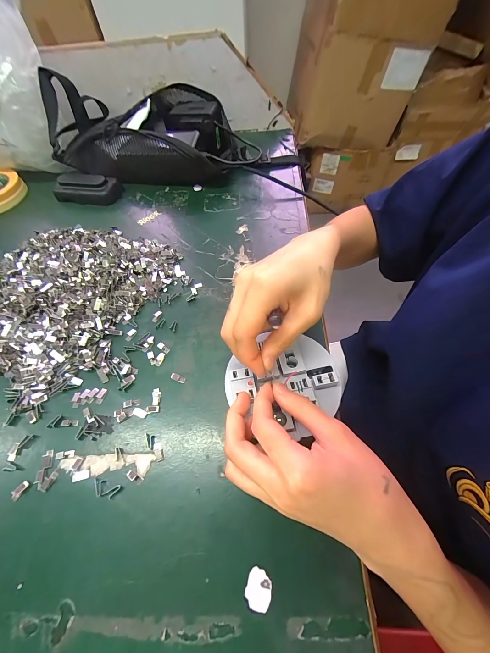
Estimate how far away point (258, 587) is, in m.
0.176
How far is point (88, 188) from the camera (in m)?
0.407
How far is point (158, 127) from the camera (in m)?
0.387
